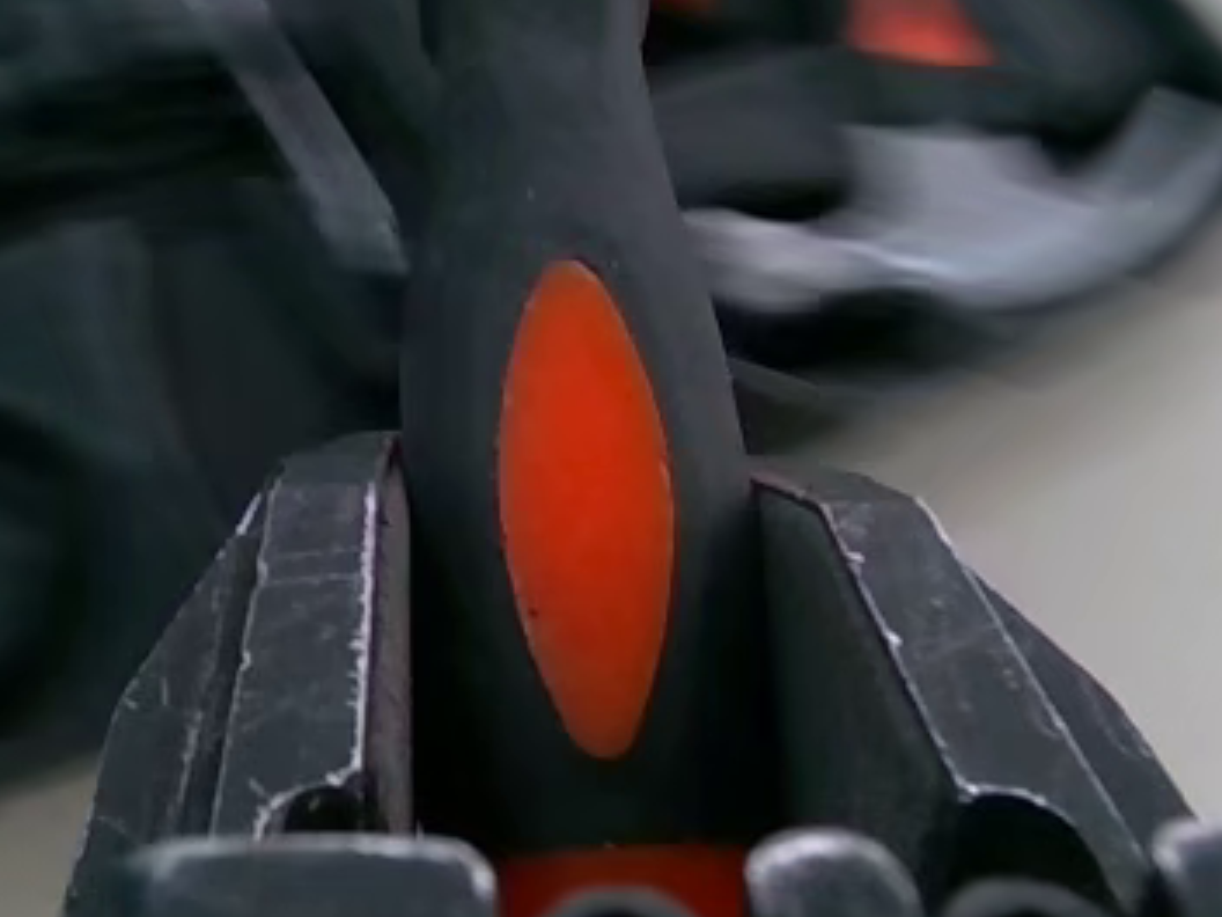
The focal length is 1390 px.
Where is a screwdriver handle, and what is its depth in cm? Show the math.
Location: (574, 463)
Edges: (404, 364), (718, 331)
Size in pixels = sqrt((718 - 404)^2 + (364 - 331)^2) = 316 px
Physical size: about 2.0 cm
Depth = focal length * physical size / size in pixels = 1390 * 2.0 / 316 = 8.8 cm
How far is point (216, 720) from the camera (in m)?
0.062
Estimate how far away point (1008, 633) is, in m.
0.067
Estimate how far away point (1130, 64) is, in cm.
25.8
